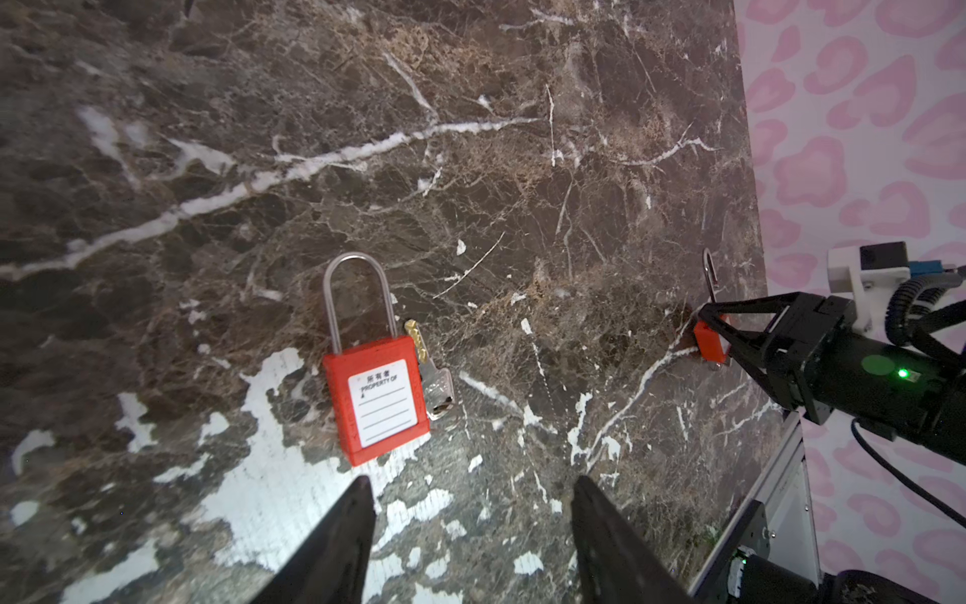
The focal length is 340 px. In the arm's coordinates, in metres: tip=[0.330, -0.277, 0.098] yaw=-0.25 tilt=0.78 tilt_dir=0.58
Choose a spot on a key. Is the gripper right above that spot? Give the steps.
Key: pixel (437, 378)
Where the gripper would land: (380, 435)
Error right in the image ≈ 0.037 m
Error up in the image ≈ 0.019 m
Image right, in the arm's axes = (cos(yaw), sin(yaw)) = (cos(-0.25), sin(-0.25)) = (0.969, -0.247)
Image up, in the arm's axes = (-sin(yaw), cos(yaw)) = (0.247, 0.969)
Move = error right × image right + error up × image up = 0.037 × (0.969, -0.247) + 0.019 × (0.247, 0.969) = (0.041, 0.009) m
New position = tip + move = (0.330, -0.277) + (0.041, 0.009) = (0.371, -0.268) m
Length of the move = √(0.041² + 0.009²) = 0.042 m
Lined up (within 0.02 m)? 0.042 ≥ 0.02, so no
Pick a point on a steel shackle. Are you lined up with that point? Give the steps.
Steel shackle: pixel (340, 258)
Where the gripper would land: (380, 435)
Error right in the image ≈ -0.018 m
Error up in the image ≈ 0.074 m
Image right, in the arm's axes = (cos(yaw), sin(yaw)) = (cos(-0.25), sin(-0.25)) = (0.969, -0.247)
Image up, in the arm's axes = (-sin(yaw), cos(yaw)) = (0.247, 0.969)
Move = error right × image right + error up × image up = -0.018 × (0.969, -0.247) + 0.074 × (0.247, 0.969) = (0.001, 0.076) m
New position = tip + move = (0.330, -0.277) + (0.001, 0.076) = (0.331, -0.201) m
Length of the move = √(0.001² + 0.076²) = 0.076 m
Lined up (within 0.02 m)? 0.076 ≥ 0.02, so no
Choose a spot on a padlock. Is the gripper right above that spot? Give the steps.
Padlock: pixel (370, 374)
Where the gripper would land: (380, 435)
Error right in the image ≈ -0.005 m
Error up in the image ≈ 0.025 m
Image right, in the arm's axes = (cos(yaw), sin(yaw)) = (cos(-0.25), sin(-0.25)) = (0.969, -0.247)
Image up, in the arm's axes = (-sin(yaw), cos(yaw)) = (0.247, 0.969)
Move = error right × image right + error up × image up = -0.005 × (0.969, -0.247) + 0.025 × (0.247, 0.969) = (0.001, 0.025) m
New position = tip + move = (0.330, -0.277) + (0.001, 0.025) = (0.331, -0.252) m
Length of the move = √(0.001² + 0.025²) = 0.025 m
Lined up (within 0.02 m)? 0.025 ≥ 0.02, so no
